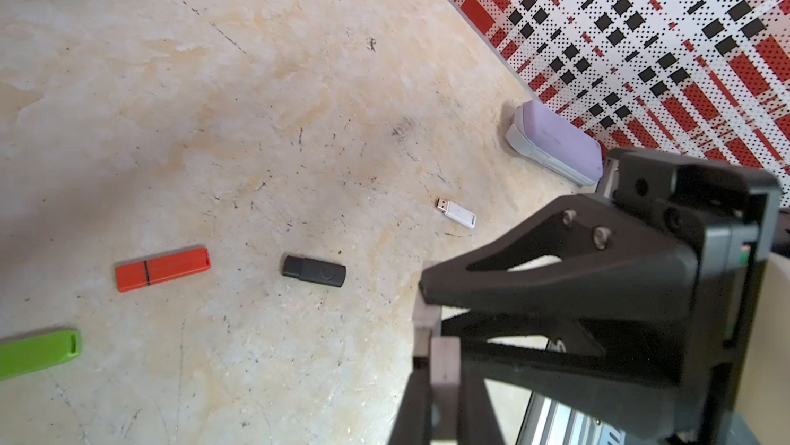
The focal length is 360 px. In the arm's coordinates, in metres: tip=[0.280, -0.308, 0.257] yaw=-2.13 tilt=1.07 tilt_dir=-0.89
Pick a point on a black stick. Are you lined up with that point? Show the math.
Black stick: pixel (313, 268)
Where the gripper would land if lowered straight down: (282, 398)
Offset right in the image ≈ 0.005 m
Offset up in the image ≈ 0.095 m
Image right, in the arm's axes = (cos(yaw), sin(yaw)) = (cos(-2.13), sin(-2.13)) = (-0.531, -0.848)
Image up, in the arm's axes = (-sin(yaw), cos(yaw)) = (0.848, -0.531)
Move = offset right × image right + offset up × image up = 0.005 × (-0.531, -0.848) + 0.095 × (0.848, -0.531) = (0.078, -0.055) m
Goal = tip + move = (0.280, -0.308) + (0.078, -0.055) = (0.358, -0.363) m
Distance to move = √(0.078² + (-0.055)²) = 0.095 m
Lined up (within 0.02 m)? 0.095 ≥ 0.02, so no
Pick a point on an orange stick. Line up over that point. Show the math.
Orange stick: pixel (162, 268)
Where the gripper would land if lowered straight down: (282, 398)
Offset right in the image ≈ -0.101 m
Offset up in the image ≈ 0.079 m
Image right, in the arm's axes = (cos(yaw), sin(yaw)) = (cos(-2.13), sin(-2.13)) = (-0.531, -0.848)
Image up, in the arm's axes = (-sin(yaw), cos(yaw)) = (0.848, -0.531)
Move = offset right × image right + offset up × image up = -0.101 × (-0.531, -0.848) + 0.079 × (0.848, -0.531) = (0.121, 0.044) m
Goal = tip + move = (0.280, -0.308) + (0.121, 0.044) = (0.401, -0.264) m
Distance to move = √(0.121² + 0.044²) = 0.129 m
Lined up already (within 0.02 m)? 0.129 ≥ 0.02, so no
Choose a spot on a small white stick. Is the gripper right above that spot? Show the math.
Small white stick: pixel (455, 214)
Where the gripper would land if lowered straight down: (282, 398)
Offset right in the image ≈ 0.158 m
Offset up in the image ≈ 0.181 m
Image right, in the arm's axes = (cos(yaw), sin(yaw)) = (cos(-2.13), sin(-2.13)) = (-0.531, -0.848)
Image up, in the arm's axes = (-sin(yaw), cos(yaw)) = (0.848, -0.531)
Move = offset right × image right + offset up × image up = 0.158 × (-0.531, -0.848) + 0.181 × (0.848, -0.531) = (0.070, -0.230) m
Goal = tip + move = (0.280, -0.308) + (0.070, -0.230) = (0.350, -0.538) m
Distance to move = √(0.070² + (-0.230)²) = 0.240 m
Lined up (within 0.02 m)? 0.240 ≥ 0.02, so no
